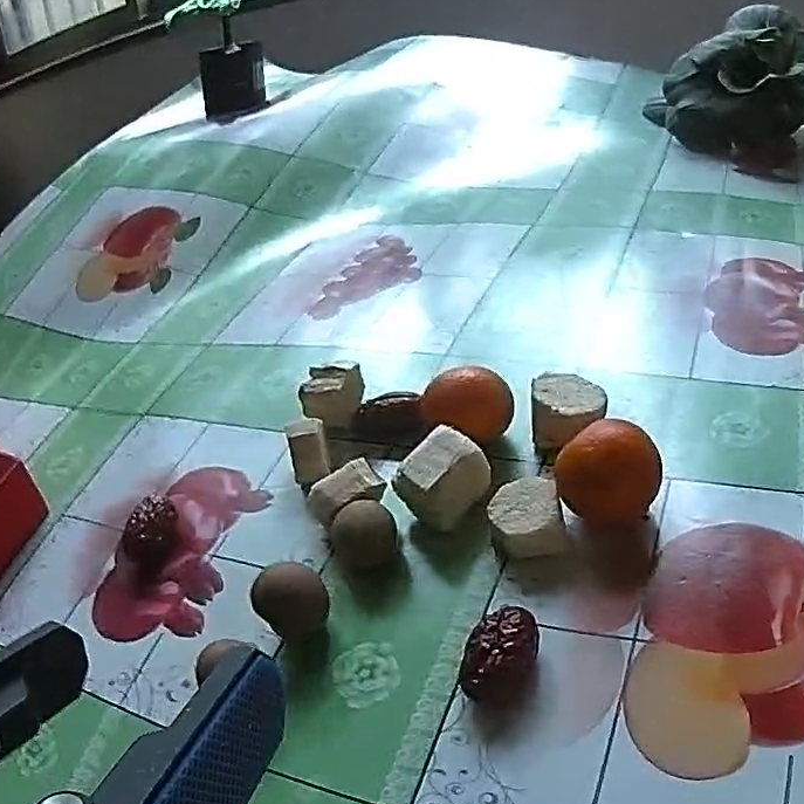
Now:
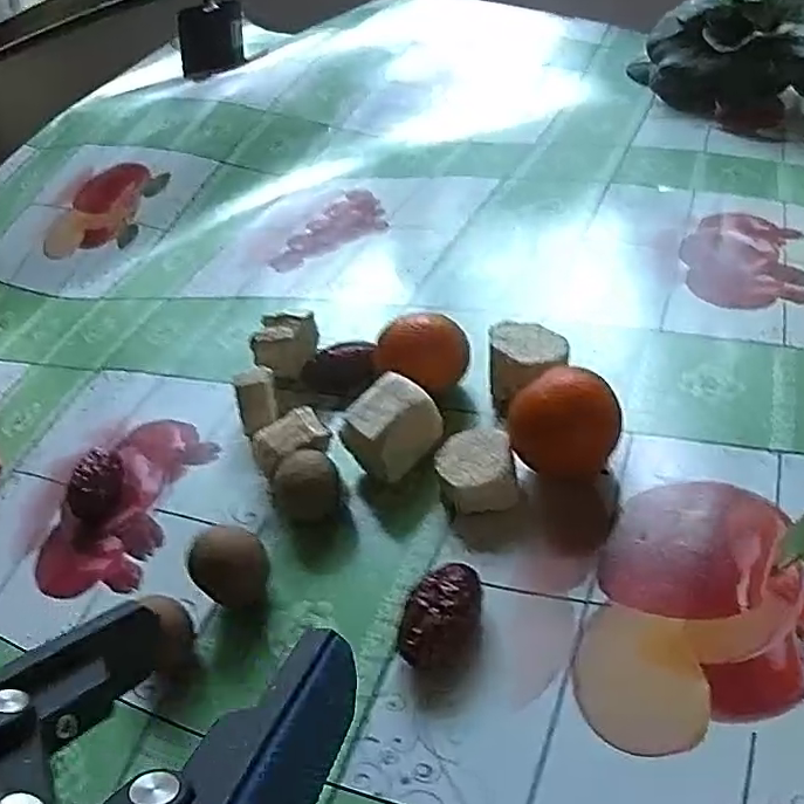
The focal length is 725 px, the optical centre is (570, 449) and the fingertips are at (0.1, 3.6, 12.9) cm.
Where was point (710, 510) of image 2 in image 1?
[744, 552]
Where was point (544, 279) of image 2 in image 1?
[575, 326]
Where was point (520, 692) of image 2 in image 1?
[576, 724]
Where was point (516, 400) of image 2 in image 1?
[562, 452]
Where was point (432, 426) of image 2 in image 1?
[482, 476]
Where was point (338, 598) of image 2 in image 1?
[399, 639]
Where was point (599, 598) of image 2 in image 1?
[645, 636]
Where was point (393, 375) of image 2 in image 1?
[443, 427]
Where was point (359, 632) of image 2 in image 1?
[422, 672]
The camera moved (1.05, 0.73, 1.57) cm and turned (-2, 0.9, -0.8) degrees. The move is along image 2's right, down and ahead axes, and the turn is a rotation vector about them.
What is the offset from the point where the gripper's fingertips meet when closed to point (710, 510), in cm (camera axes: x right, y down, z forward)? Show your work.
Same point in image 1: (744, 552)
Lens distortion: too large to triangulate
Estimated depth ≈ 21.7 cm
Right of the camera = (x − centre x) × depth / focal length = (710 − 570) × 21.7 / 725 = 4.2 cm
Down from the camera = (y − centre y) × depth / focal length = (510 − 449) × 21.7 / 725 = 1.8 cm
Offset = (right, down, depth) − fingertips = (4.2, 1.8, 21.7) − (0.1, 3.6, 12.9) = (4.1, -1.8, 8.8) cm
Between the fingers? no
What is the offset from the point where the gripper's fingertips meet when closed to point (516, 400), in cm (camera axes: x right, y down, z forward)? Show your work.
Same point in image 1: (562, 452)
Lens distortion: small
Corrected for the turn = (562, 452) rotated by (2, -0.9, 0.8) degrees = (551, 426)
Shift in x = 551 − 516 = 35 px
Pixels from centre = 551 − 570 = -19 px
Depth = (focal length × move right − pixels from centre × move ahead) / shift = (725 × 1.05 − (-19) × 1.57) / 35 = (761.25 − (-29.83)) / 35 = 791.08 / 35 = 22.6 cm
Right of the camera = (x − centre x) × depth / focal length = (516 − 570) × 22.6 / 725 = -1.7 cm
Down from the camera = (y − centre y) × depth / focal length = (400 − 449) × 22.6 / 725 = -1.5 cm
Offset = (right, down, depth) − fingertips = (-1.7, -1.5, 22.6) − (0.1, 3.6, 12.9) = (-1.8, -5.1, 9.7) cm
Between the fingers? no
